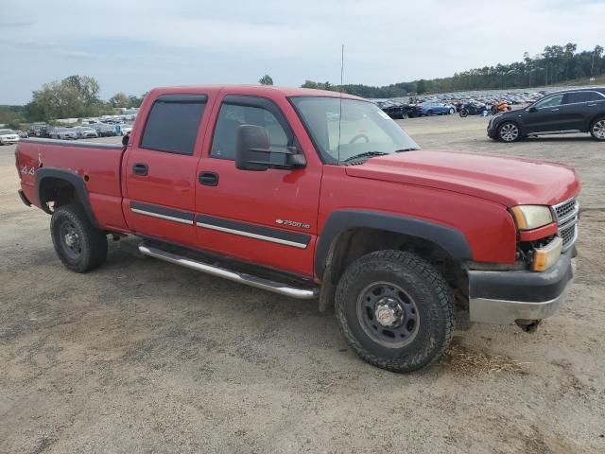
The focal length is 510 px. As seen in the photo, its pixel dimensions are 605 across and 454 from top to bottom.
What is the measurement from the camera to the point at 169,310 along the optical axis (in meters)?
4.46

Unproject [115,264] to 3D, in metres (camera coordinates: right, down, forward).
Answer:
(-2.09, 0.42, 5.76)

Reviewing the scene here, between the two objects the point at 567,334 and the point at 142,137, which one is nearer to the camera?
the point at 567,334

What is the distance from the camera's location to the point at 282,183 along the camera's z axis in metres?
3.60

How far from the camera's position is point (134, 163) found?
15.0 ft

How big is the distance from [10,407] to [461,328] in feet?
9.37

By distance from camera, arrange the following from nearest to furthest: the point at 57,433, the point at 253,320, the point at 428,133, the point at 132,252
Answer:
the point at 57,433 < the point at 253,320 < the point at 132,252 < the point at 428,133

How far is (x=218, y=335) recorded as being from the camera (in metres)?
3.95

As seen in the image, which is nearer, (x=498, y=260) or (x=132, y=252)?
(x=498, y=260)

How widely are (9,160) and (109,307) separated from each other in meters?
22.6

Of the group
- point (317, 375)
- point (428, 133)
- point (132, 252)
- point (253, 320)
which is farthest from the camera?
point (428, 133)

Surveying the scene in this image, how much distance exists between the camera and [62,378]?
3.36 metres

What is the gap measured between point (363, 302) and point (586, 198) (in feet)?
20.8

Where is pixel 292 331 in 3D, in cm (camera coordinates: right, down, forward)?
(-8, 82, 401)

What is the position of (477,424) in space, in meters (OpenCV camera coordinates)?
(0.95, 1.07, 2.78)

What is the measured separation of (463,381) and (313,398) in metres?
0.95

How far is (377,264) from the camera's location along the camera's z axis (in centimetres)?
324

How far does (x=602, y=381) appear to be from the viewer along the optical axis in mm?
3143

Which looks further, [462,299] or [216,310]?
[216,310]

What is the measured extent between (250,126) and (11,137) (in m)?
43.3

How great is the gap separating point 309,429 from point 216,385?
29.3 inches

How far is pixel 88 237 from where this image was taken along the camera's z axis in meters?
5.25

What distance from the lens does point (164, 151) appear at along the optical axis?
441 cm
